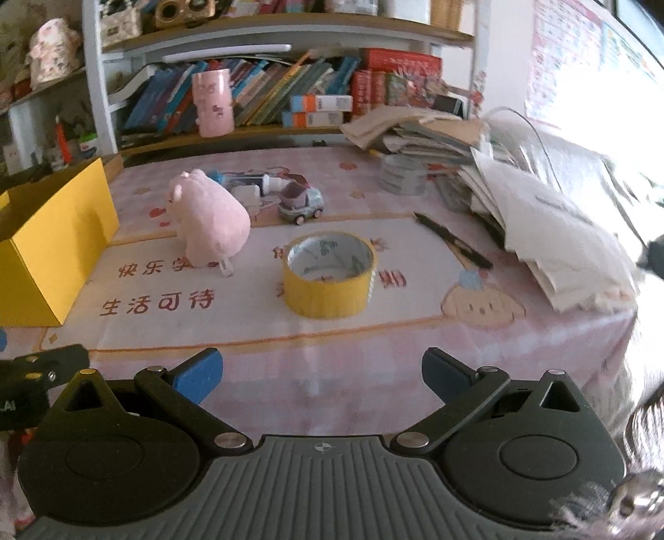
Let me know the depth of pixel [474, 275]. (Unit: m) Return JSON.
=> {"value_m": 0.323}
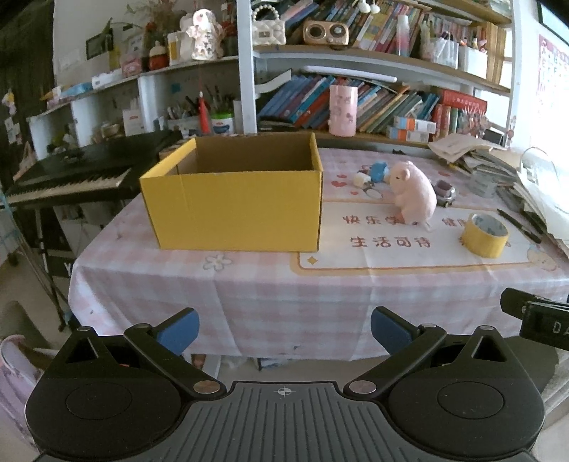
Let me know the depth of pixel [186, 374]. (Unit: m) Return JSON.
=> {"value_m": 0.064}
